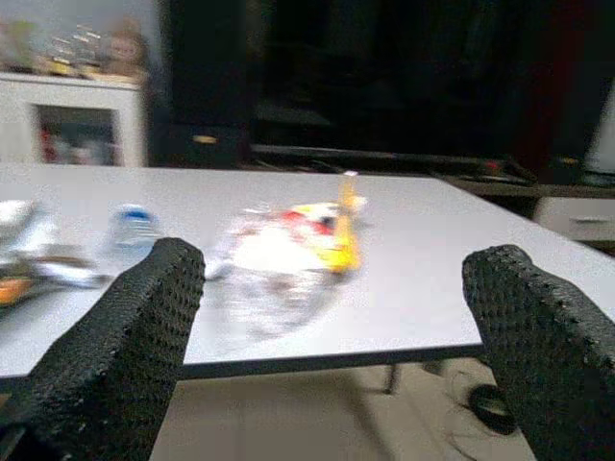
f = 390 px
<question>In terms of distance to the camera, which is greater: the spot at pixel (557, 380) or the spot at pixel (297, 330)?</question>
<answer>The spot at pixel (297, 330) is deeper.</answer>
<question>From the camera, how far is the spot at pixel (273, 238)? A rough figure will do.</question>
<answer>The depth is 0.41 m.</answer>
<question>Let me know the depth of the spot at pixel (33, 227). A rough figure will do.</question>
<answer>The depth is 0.42 m.</answer>
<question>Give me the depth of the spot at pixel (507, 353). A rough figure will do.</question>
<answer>Roughly 0.08 m from the viewpoint.</answer>
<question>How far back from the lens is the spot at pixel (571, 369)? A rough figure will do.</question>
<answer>It's roughly 0.06 m from the lens.</answer>
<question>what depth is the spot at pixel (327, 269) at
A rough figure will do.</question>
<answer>Somewhere near 0.41 m.</answer>
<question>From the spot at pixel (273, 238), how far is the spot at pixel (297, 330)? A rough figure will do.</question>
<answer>Roughly 0.10 m in a straight line.</answer>
